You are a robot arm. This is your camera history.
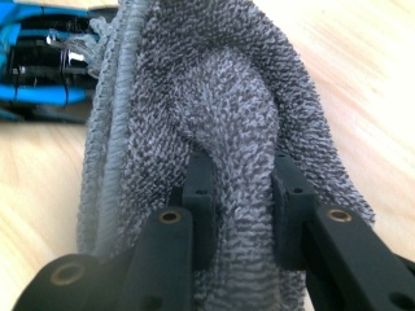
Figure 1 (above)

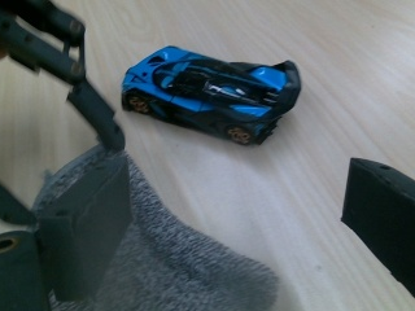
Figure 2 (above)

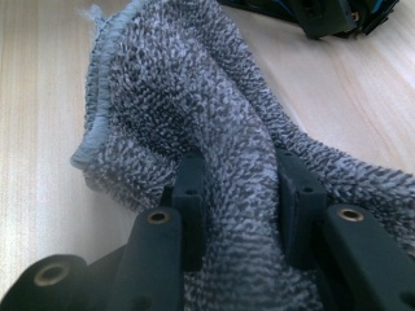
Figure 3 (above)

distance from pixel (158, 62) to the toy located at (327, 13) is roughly 9.9cm
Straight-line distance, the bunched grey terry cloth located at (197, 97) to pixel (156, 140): 2.1cm.
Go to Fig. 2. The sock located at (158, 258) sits 14.7cm from the camera.
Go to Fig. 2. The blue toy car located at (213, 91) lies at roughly 21.0cm from the camera.
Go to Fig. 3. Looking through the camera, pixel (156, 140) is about 9.9cm away.
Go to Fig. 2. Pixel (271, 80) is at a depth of 21.2cm.
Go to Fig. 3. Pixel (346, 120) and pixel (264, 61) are 5.5cm apart.
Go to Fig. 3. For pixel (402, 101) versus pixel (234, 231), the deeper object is pixel (402, 101).
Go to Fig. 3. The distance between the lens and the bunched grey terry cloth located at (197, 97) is 9.5cm.
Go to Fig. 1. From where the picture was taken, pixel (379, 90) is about 17.2cm away.
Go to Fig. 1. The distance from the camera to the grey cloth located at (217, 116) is 8.4cm.
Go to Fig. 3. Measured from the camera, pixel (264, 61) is 15.5cm away.
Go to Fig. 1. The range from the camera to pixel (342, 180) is 9.1cm.
